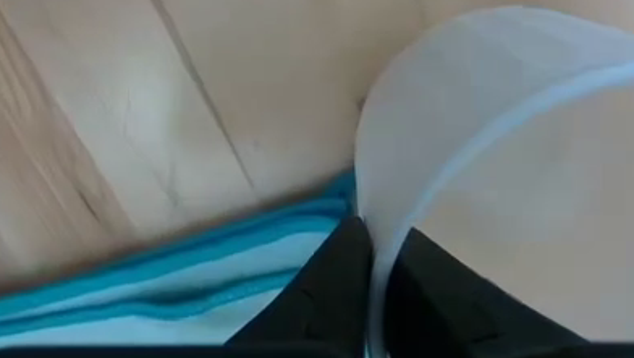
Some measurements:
[request] Give me the depth of the surface at (x=50, y=211). (Unit: mm)
[reply] about 181 millimetres
[request] How far is the surface at (x=75, y=180) from the surface at (x=335, y=166) in mm?
[reply] about 88 millimetres
[request] Along the viewing direction, how far away is the surface at (x=75, y=180) in mm?
[reply] about 177 millimetres
[request] Could you estimate how far the surface at (x=209, y=208) is from the camera in mm?
[reply] about 181 millimetres
